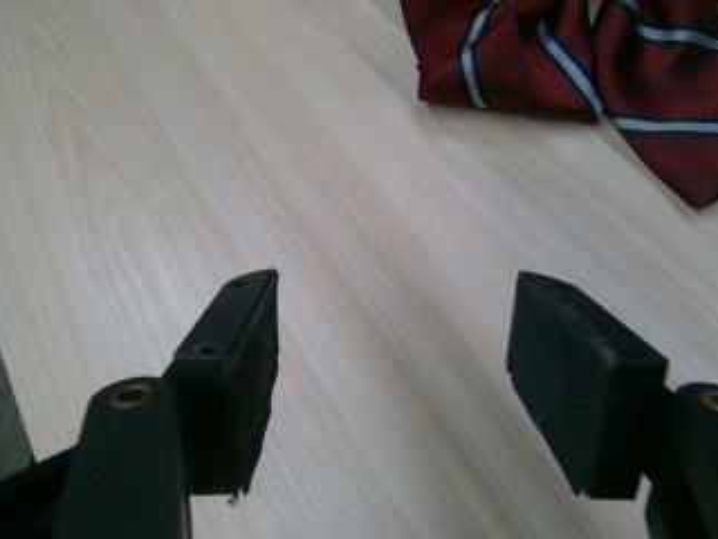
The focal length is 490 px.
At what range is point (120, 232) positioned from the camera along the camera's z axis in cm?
20.5

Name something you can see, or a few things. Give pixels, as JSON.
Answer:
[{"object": "red striped bow tie", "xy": [602, 57]}]

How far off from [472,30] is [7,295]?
0.219 m

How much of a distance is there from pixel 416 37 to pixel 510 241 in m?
0.083

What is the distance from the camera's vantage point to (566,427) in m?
0.080

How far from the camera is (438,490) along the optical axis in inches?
6.02

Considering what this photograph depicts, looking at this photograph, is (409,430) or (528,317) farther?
(409,430)

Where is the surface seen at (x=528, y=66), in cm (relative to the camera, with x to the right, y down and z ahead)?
(6.0, -7.2, 17.4)

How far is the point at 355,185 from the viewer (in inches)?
7.58

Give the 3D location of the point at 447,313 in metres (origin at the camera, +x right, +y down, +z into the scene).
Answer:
(0.031, 0.015, 0.170)

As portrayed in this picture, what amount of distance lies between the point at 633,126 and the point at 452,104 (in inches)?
2.53

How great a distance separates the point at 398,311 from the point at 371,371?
2.3cm

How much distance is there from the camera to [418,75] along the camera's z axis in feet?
0.667

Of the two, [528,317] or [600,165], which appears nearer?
[528,317]

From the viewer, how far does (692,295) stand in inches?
6.23

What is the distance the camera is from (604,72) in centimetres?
17.4

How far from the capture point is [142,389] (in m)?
0.068

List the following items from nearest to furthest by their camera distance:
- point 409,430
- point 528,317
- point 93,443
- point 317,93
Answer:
point 93,443 < point 528,317 < point 409,430 < point 317,93
